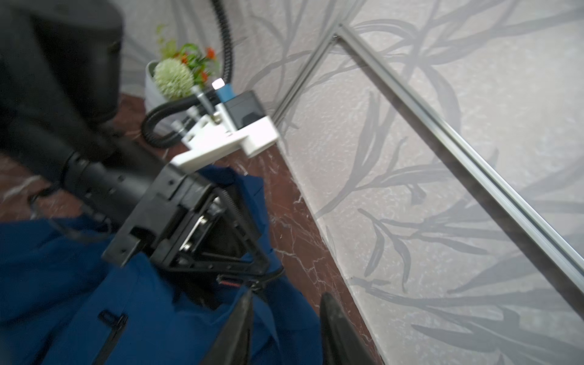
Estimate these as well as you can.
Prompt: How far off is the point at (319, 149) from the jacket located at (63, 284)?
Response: 61.9 centimetres

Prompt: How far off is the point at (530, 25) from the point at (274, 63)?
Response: 55.6 centimetres

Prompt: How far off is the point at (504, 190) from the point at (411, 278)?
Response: 25.2 centimetres

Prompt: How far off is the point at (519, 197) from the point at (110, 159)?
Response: 55.5 centimetres

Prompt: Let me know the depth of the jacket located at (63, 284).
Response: 23.2 centimetres

